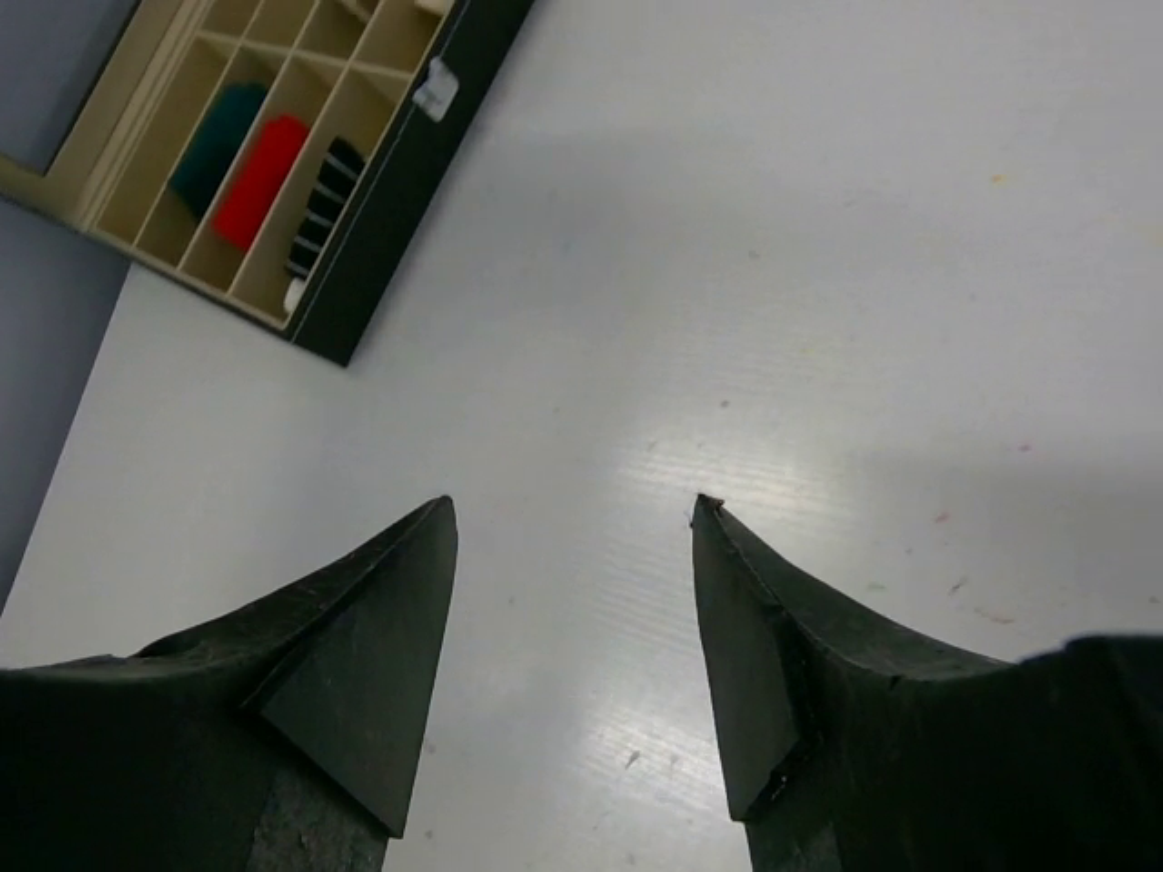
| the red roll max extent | 8.9 cm |
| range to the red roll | 44.2 cm |
